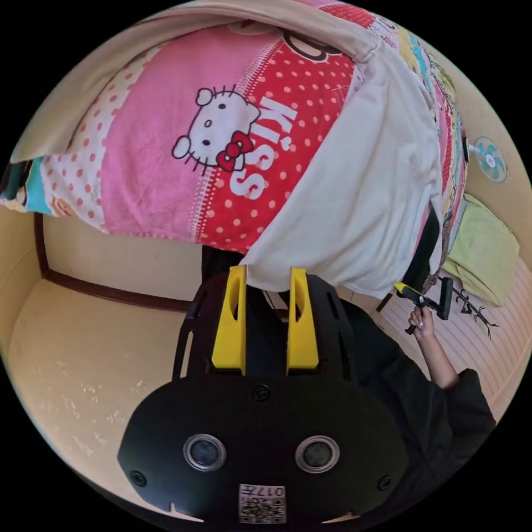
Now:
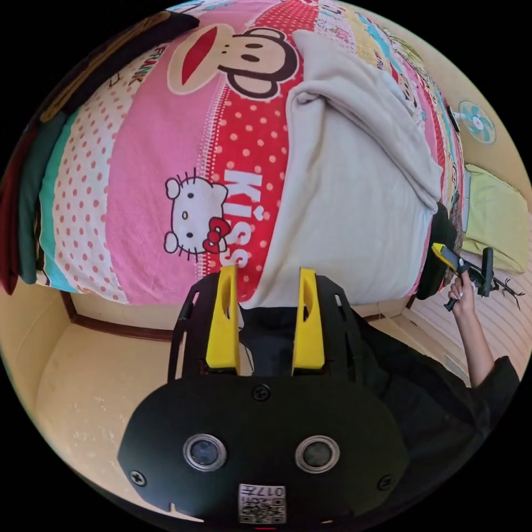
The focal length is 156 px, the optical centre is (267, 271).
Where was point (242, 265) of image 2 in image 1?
[254, 196]
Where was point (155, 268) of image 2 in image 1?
[151, 175]
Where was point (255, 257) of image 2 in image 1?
[271, 190]
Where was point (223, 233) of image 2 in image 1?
[244, 149]
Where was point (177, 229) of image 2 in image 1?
[194, 135]
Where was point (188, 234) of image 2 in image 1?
[204, 141]
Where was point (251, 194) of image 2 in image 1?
[282, 123]
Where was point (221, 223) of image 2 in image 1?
[245, 139]
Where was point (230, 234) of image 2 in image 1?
[251, 153]
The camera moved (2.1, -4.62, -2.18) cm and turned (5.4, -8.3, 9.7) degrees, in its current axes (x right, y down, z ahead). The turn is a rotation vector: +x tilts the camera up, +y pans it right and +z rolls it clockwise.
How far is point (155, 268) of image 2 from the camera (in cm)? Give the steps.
In image 1: (151, 175)
Lens distortion: too large to triangulate
Depth by eye ≈ 12.4 cm
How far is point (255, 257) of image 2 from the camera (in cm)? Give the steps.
In image 1: (271, 190)
Lens distortion: too large to triangulate
Depth by eye ≈ 14.7 cm
